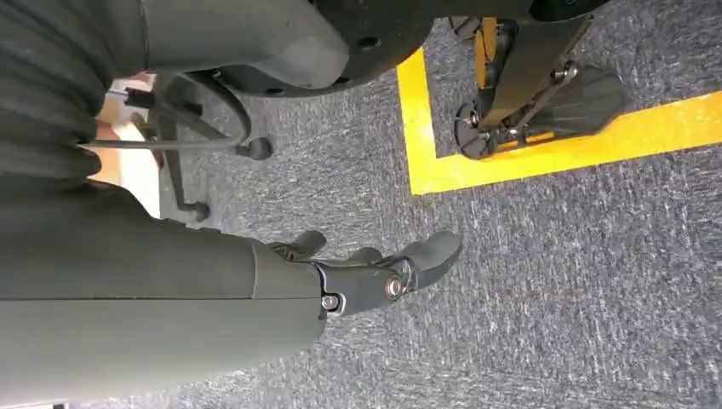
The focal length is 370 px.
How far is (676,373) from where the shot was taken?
457mm

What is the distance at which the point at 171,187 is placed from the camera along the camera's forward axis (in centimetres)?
123.1

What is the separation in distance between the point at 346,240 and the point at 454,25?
468 mm

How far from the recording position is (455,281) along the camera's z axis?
0.645m

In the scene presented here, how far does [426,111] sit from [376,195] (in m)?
0.193

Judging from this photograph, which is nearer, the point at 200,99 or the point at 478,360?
the point at 478,360

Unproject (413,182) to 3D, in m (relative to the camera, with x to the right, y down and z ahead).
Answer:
(0.098, -0.046, 0.699)

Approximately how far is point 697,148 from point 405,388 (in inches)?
23.50

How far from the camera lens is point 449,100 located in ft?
2.134

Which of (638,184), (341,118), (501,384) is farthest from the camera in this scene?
(341,118)

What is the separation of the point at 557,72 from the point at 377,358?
623 millimetres

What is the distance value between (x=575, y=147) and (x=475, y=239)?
8.10 inches

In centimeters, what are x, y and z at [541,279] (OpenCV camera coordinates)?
(27.3, 10.9, 55.5)

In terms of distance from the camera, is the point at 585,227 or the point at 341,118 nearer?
the point at 585,227

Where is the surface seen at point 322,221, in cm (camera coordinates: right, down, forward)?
(-9.1, 3.4, 85.8)

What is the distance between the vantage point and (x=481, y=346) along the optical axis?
0.616m

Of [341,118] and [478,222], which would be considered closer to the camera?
[478,222]

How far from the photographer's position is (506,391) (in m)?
0.591

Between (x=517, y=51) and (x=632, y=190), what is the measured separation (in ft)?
1.082

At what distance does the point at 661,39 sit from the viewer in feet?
1.510

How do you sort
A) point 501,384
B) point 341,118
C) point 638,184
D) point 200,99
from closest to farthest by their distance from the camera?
1. point 638,184
2. point 501,384
3. point 341,118
4. point 200,99

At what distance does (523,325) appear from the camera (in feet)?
1.881

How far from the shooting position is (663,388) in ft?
1.526
